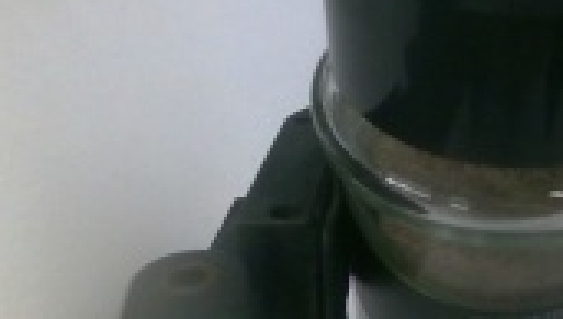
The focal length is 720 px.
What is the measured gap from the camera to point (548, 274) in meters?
0.07

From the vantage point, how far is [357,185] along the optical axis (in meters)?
0.07

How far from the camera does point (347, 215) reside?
3.04 inches

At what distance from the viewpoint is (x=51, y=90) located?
0.738 ft

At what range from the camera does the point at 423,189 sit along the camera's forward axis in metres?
0.06

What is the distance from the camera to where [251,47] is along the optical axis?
23.0 centimetres

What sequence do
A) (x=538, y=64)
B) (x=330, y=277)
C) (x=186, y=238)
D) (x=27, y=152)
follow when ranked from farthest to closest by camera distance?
(x=27, y=152) → (x=186, y=238) → (x=330, y=277) → (x=538, y=64)

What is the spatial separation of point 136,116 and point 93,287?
57 millimetres

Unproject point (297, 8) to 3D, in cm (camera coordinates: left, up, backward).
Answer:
(-0.6, 5.1, -24.4)

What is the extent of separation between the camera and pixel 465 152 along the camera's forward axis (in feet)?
0.20

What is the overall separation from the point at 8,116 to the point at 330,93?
0.17 meters

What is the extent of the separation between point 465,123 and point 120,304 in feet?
0.41

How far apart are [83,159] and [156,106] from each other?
25 mm

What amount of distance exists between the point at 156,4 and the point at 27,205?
0.09 metres

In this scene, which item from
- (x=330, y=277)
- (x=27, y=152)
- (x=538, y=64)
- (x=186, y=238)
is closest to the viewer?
(x=538, y=64)

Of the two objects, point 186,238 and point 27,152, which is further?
point 27,152

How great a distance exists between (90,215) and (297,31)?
0.291 ft

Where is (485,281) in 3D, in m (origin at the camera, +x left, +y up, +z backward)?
(-0.020, -0.012, -0.067)

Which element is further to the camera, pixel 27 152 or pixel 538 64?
pixel 27 152

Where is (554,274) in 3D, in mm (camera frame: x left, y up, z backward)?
(-26, -11, -66)

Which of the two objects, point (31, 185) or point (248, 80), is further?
point (248, 80)

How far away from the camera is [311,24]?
0.772 feet

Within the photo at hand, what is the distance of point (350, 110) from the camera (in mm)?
67
